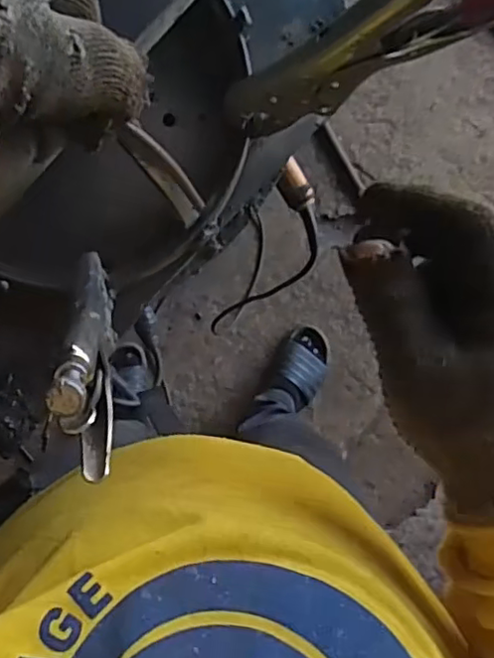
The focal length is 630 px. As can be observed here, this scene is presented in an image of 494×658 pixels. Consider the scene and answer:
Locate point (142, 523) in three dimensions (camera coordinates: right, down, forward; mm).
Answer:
(-43, 80, 252)

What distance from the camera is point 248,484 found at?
0.937 ft

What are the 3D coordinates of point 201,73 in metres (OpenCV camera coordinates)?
(-0.029, -0.157, 0.395)

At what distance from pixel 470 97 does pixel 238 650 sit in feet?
4.269

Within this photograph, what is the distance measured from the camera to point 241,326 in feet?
4.156

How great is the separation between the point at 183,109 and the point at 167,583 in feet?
0.940

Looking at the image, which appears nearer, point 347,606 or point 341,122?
point 347,606

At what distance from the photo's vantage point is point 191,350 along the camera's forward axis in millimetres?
1246

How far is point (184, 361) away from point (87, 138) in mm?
1022

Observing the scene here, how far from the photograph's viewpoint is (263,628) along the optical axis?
22.2cm

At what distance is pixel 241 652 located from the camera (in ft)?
0.706

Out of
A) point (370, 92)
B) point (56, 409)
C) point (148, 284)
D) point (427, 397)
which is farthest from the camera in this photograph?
point (370, 92)

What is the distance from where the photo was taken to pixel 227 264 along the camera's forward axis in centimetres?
124.5

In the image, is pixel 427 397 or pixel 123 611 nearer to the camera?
pixel 123 611

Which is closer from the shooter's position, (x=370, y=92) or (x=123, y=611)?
(x=123, y=611)

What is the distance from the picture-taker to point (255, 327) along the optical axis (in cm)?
127.1

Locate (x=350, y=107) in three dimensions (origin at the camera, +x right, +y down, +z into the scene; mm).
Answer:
(201, -434, 1277)

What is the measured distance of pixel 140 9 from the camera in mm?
302

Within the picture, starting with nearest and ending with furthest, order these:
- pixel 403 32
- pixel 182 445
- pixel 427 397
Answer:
pixel 427 397 → pixel 403 32 → pixel 182 445

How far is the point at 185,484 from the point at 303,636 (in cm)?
8.4

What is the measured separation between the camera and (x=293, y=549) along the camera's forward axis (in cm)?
25.0

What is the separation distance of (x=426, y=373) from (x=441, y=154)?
1.147 meters

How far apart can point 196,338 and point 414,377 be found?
3.272ft
